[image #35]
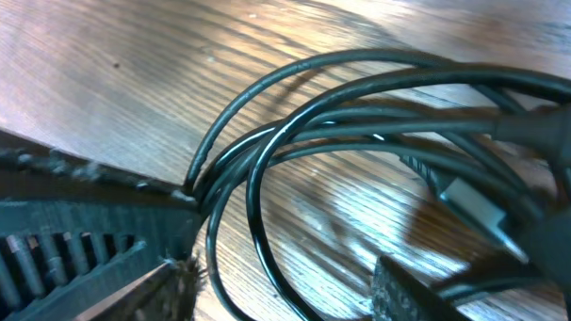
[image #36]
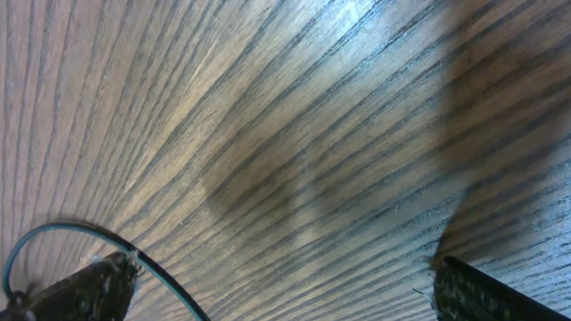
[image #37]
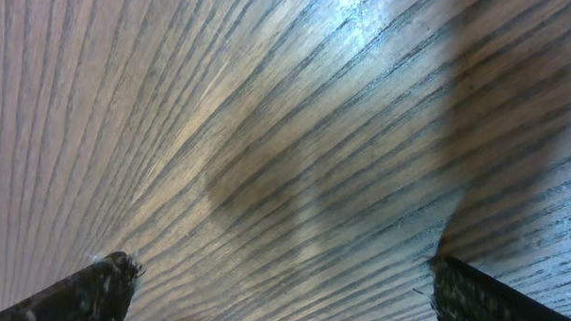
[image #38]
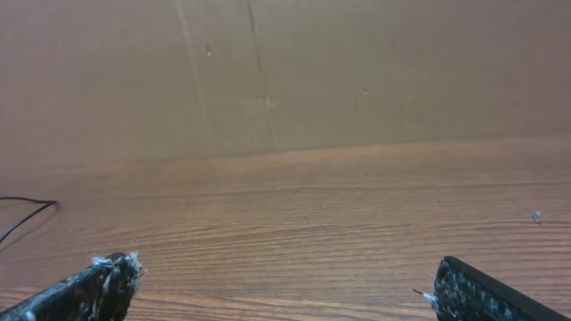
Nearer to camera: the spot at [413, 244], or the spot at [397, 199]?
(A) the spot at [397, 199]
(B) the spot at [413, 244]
(B) the spot at [413, 244]
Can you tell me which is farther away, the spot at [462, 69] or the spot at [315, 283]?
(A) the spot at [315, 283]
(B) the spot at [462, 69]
(B) the spot at [462, 69]
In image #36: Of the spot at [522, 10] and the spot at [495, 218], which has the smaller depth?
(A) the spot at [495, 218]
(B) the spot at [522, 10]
(B) the spot at [522, 10]
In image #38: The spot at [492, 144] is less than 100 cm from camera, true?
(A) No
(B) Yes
(B) Yes
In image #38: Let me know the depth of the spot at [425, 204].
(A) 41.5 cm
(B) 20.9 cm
(A) 41.5 cm
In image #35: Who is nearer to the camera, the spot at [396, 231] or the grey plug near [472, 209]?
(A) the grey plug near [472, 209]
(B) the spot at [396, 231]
(A) the grey plug near [472, 209]
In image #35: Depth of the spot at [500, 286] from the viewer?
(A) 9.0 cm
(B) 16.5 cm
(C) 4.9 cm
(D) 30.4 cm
(A) 9.0 cm
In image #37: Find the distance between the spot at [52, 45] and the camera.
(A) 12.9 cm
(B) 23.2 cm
(A) 12.9 cm
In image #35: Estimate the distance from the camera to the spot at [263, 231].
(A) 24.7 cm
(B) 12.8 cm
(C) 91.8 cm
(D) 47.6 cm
(B) 12.8 cm
